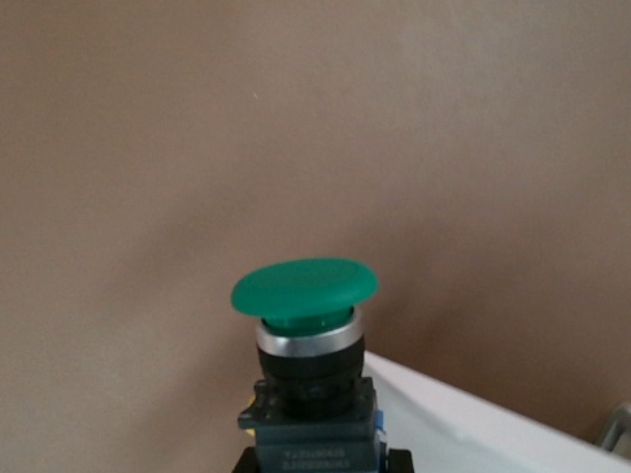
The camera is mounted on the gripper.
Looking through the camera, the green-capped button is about 4.9 inches away.
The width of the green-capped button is 1.4 inches.
